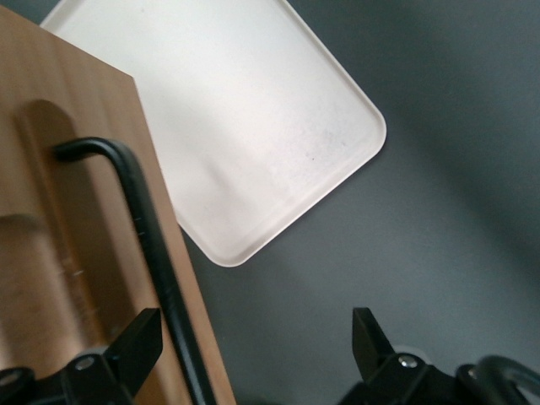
If I'm looking through this camera, how far away is the handle bar at (144, 228)? Report lengths in inches. Measured from the camera, the handle bar at (144, 228) is 6.2 in away.
Tell me if the spot at pixel (354, 142) is farther away than the spot at pixel (23, 198). Reply YES or NO. YES.
Tell me how far into the scene the spot at pixel (440, 305) sits, measured from the camera. Report lengths in inches. Measured from the camera, the spot at pixel (440, 305) is 15.7 in away.
Kindly provide the distance between the handle bar at (144, 228) and the spot at pixel (17, 146). Report lengths in inches. The segment joining the handle bar at (144, 228) and the spot at pixel (17, 146) has a length of 2.5 in.
